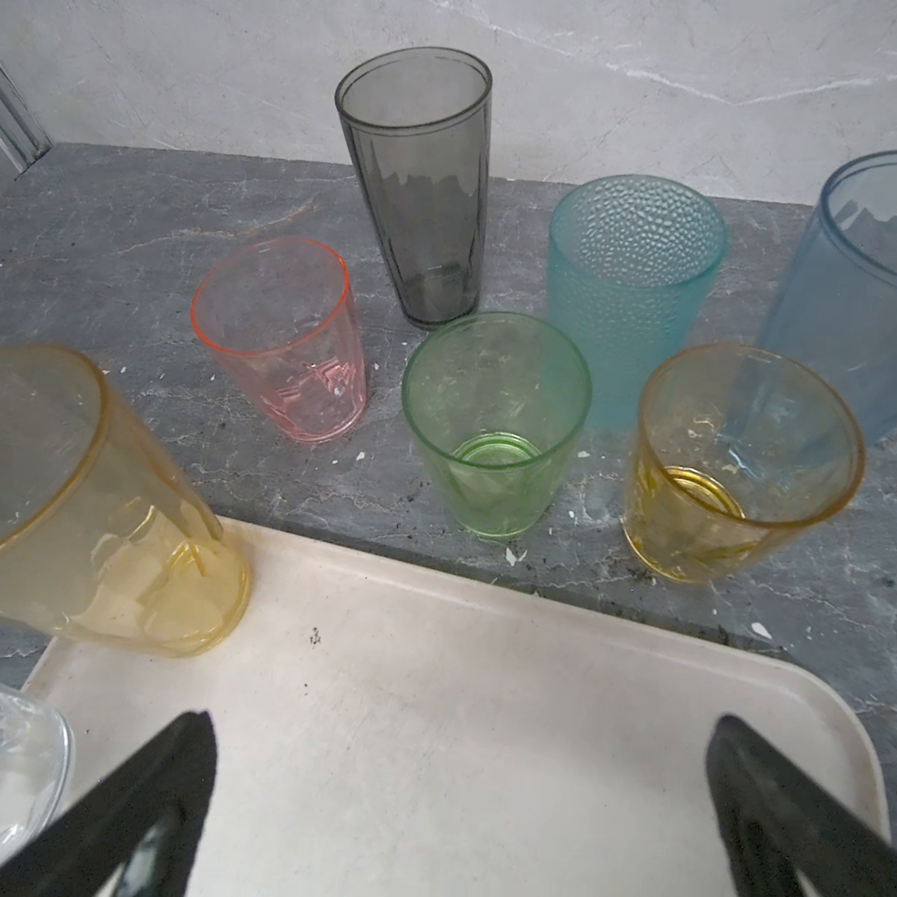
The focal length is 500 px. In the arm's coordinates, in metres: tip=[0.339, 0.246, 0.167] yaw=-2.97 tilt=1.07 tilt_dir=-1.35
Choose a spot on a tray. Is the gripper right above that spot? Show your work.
Tray: pixel (472, 738)
Spot straight below the gripper: (492, 786)
Error right in the image ≈ -0.009 m
Error up in the image ≈ 0.017 m
Image right, in the arm's axes = (cos(yaw), sin(yaw)) = (cos(-2.97), sin(-2.97)) = (-0.985, -0.171)
Image up, in the arm's axes = (-sin(yaw), cos(yaw)) = (0.171, -0.985)
Move = error right × image right + error up × image up = -0.009 × (-0.985, -0.171) + 0.017 × (0.171, -0.985) = (0.012, -0.015) m
New position = tip + move = (0.339, 0.246) + (0.012, -0.015) = (0.351, 0.231) m
Distance to move = √(0.012² + (-0.015)²) = 0.019 m
Lined up (within 0.02 m)? 0.019 < 0.02, so yes
